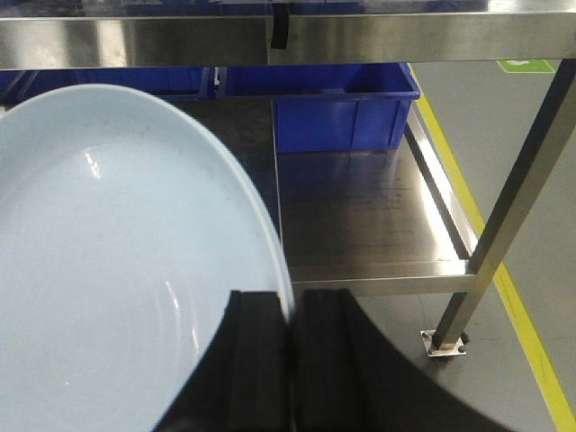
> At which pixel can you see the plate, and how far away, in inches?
x=118, y=271, 6.9 inches
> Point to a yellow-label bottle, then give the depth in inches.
I don't see any yellow-label bottle in this image.
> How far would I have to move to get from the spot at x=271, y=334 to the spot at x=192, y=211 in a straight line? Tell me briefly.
3.3 inches or so.
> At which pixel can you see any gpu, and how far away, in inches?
I can't spot any gpu.
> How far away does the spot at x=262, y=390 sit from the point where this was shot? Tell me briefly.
Roughly 3.1 inches.
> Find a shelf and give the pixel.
x=405, y=36
